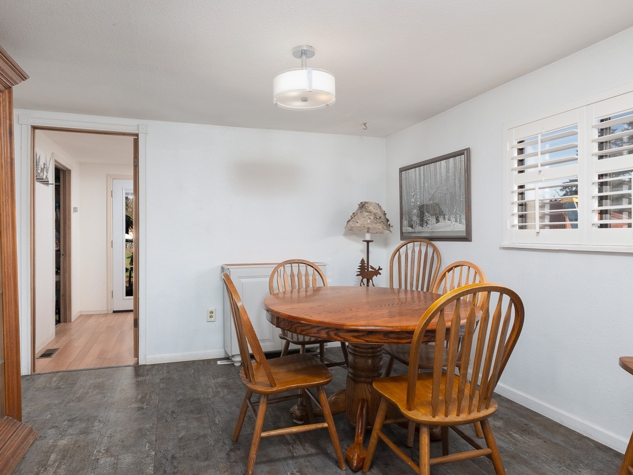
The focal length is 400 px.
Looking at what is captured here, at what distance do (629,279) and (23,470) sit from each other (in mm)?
3158

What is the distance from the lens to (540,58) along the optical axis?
2.46 meters

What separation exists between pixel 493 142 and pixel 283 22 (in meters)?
1.79

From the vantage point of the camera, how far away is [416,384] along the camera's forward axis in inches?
66.9

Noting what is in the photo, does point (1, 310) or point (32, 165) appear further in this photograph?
point (32, 165)

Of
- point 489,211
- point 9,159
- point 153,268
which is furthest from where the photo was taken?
point 153,268

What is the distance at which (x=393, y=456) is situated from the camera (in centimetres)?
211

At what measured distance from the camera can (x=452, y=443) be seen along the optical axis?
2.26 meters

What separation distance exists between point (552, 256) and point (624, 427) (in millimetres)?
952

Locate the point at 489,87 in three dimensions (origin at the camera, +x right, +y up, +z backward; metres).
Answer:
(1.24, 1.08, -2.94)

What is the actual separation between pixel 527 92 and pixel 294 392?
2.53m

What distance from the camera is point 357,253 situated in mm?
4372

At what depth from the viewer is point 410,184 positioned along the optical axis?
396cm

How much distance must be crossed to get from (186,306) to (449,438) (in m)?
2.43

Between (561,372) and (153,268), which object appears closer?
(561,372)

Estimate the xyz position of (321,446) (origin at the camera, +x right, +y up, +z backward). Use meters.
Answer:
(0.02, -1.12, -2.20)

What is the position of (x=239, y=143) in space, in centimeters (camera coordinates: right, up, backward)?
(-75, 91, -388)

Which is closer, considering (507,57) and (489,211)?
(507,57)

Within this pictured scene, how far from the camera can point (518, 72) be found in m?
2.67

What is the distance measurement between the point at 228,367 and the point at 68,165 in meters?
3.52

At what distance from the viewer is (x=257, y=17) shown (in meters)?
1.91

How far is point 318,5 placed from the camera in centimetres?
182

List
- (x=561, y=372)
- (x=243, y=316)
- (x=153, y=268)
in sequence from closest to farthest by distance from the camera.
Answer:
(x=243, y=316)
(x=561, y=372)
(x=153, y=268)
